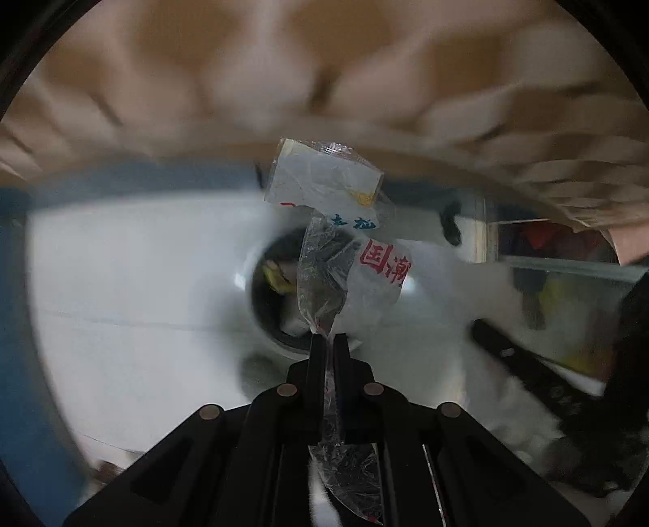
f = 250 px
Input: How far does the camera sit from the spot at pixel [169, 257]?
Output: 59.5 cm
Input: i need the depth for the spot at pixel [214, 200]
Output: 61.1 cm
Input: Find how much deeper the spot at pixel [444, 238] is than the spot at pixel [242, 386] in this image.
Output: 15.9 cm
Input: How far does the spot at pixel [142, 333] lie from the point of view of this shot?
Output: 58.7 cm
Input: Estimate the distance that separates the spot at pixel [169, 257] and the spot at pixel [142, 333].
Output: 25.6 cm
Input: Please estimate how far the spot at pixel [242, 386] lies from the spot at pixel [227, 328].
Output: 17.0 cm
Input: What distance is the spot at pixel [119, 338] from the camera at?
Output: 56.6 cm
